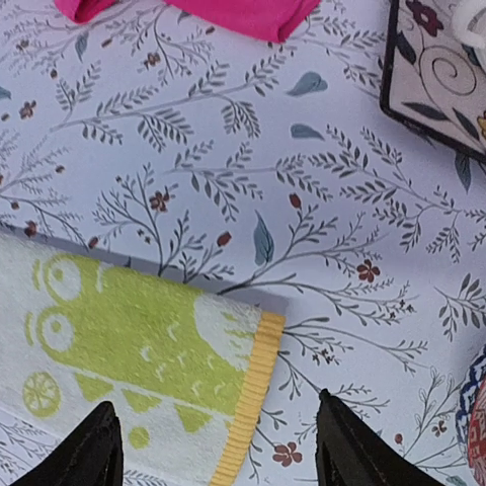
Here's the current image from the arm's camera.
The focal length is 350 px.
Measured in the wrist cam image, the patterned tray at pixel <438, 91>'s vertical distance from the end effector's aim line is 10 cm up.
To reach the patterned tray, the hand has to go right.
The side of the gripper that the towel at pixel <52, 333> is on is the left.
The patterned tray lies ahead of the gripper tips, along the gripper axis, by 17 cm.
